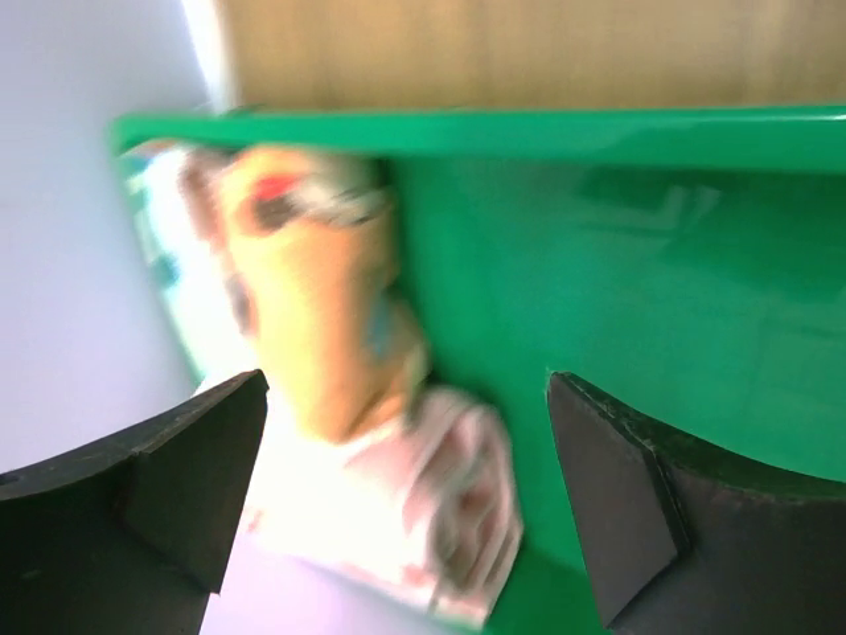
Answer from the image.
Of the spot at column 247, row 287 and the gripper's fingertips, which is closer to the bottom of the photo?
The gripper's fingertips are closer to the bottom edge than the spot at column 247, row 287.
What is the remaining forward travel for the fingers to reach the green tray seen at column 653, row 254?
About 5.1 cm along the axis.
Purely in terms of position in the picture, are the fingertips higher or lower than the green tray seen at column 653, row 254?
The fingertips are lower in the picture.
